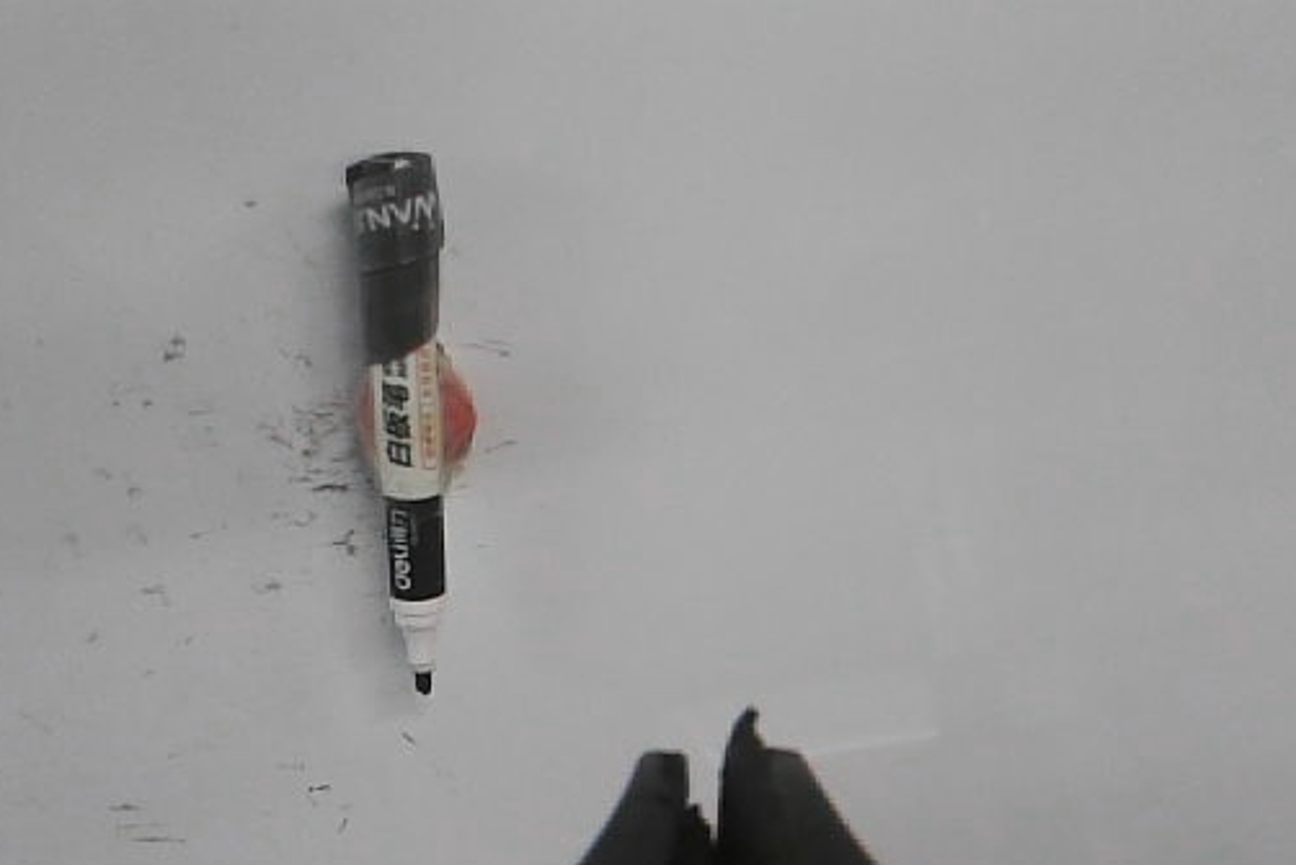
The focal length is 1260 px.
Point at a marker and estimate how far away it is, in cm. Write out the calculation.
Position in the image: (391, 187)
Edge pixels: (390, 152), (436, 625)
Size in pixels = sqrt((436 - 390)^2 + (625 - 152)^2) = 475 px
Actual size: about 11.6 cm
Depth = focal length * actual size / size in pixels = 1260 * 11.6 / 475 = 30.8 cm
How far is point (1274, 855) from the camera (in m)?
0.453
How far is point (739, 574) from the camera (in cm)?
36.7
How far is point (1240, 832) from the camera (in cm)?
44.5
